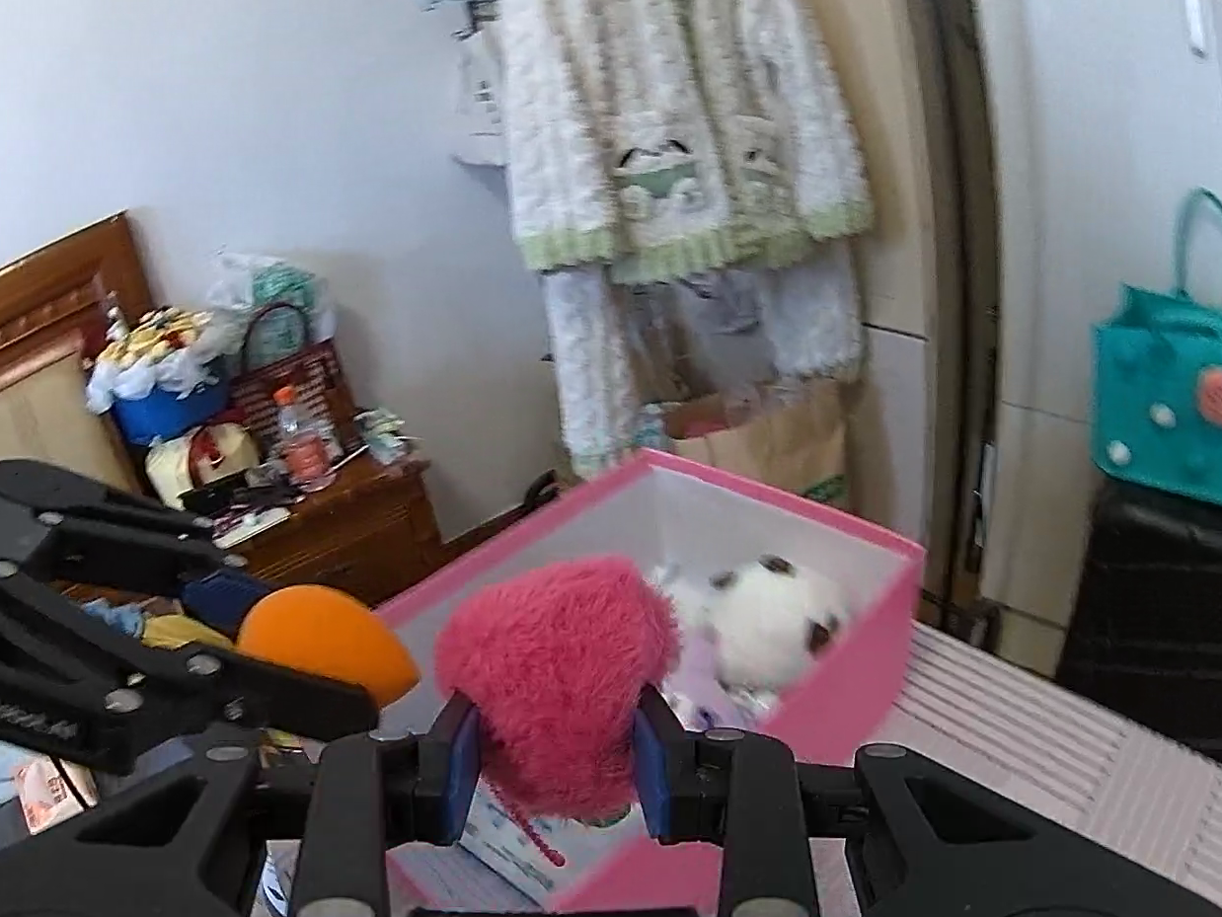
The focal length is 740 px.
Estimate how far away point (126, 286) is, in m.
1.119
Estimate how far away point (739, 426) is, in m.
1.158
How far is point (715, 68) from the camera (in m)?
0.877
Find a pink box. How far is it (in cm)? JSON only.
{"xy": [660, 508], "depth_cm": 50.9}
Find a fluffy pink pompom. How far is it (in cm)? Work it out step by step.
Location: (557, 650)
Endpoints: (527, 572), (616, 813)
Apparent span = √((616 − 527)² + (813 − 572)²) = 257 px
Real span ≈ 5.3 cm
Distance = focal length × real span / apparent span = 740 × 5.3 / 257 = 15.3 cm
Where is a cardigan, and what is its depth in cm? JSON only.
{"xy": [677, 125], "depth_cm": 86.9}
